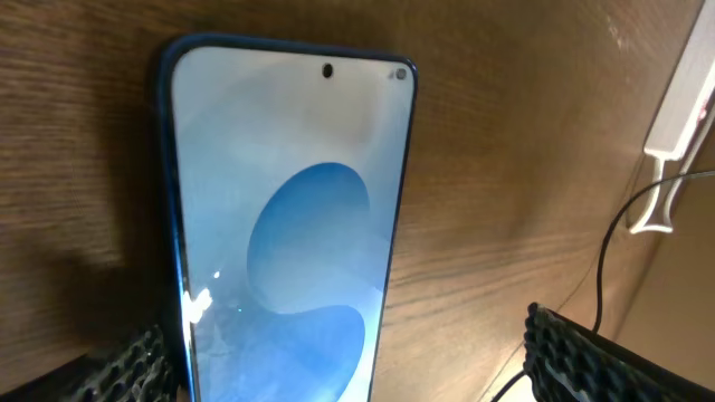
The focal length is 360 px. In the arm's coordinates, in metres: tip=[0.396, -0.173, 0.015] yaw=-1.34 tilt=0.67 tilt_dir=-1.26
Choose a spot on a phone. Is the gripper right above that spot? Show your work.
Phone: at (284, 113)
Going straight down, the gripper lands at: (315, 293)
Offset right in the picture ≈ -0.006 m
Offset up in the picture ≈ 0.054 m
Picture right, in the arm's axes = (cos(yaw), sin(yaw)) = (cos(-1.34), sin(-1.34)) = (0.229, -0.973)
Picture up, in the arm's axes = (-sin(yaw), cos(yaw)) = (0.973, 0.229)
Move = offset right × picture right + offset up × picture up = -0.006 × (0.229, -0.973) + 0.054 × (0.973, 0.229) = (0.051, 0.018) m
New position = tip + move = (0.396, -0.173) + (0.051, 0.018) = (0.447, -0.155) m
Length of the move = √(0.051² + 0.018²) = 0.054 m
Lined up (within 0.02 m)? 0.054 ≥ 0.02, so no
